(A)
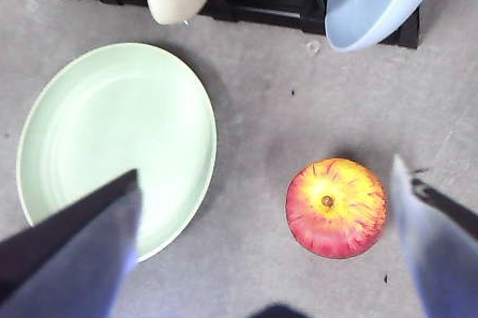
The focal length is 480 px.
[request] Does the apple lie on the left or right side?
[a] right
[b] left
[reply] [a] right
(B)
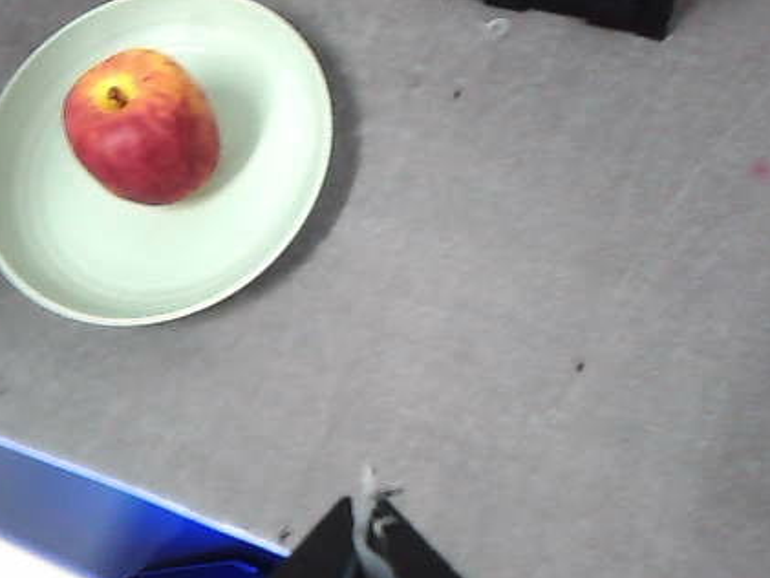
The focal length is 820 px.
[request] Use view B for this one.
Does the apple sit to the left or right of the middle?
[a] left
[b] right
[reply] [a] left
